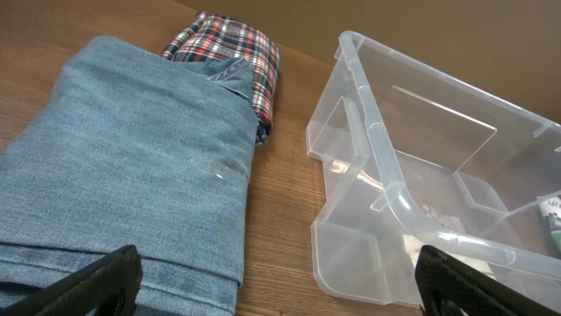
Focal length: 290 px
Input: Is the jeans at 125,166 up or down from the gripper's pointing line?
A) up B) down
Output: B
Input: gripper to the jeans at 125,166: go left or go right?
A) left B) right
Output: A
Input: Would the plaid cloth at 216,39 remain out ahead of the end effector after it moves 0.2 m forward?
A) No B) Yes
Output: B
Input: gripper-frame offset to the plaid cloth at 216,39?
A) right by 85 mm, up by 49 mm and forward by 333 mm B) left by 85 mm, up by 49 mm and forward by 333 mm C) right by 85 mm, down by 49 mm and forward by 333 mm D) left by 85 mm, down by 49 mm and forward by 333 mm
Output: B
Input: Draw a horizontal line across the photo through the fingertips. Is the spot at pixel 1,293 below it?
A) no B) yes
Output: B
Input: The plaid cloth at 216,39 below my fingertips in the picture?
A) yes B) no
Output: B
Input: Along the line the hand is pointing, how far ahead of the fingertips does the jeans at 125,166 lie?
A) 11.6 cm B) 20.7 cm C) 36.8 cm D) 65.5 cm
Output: A
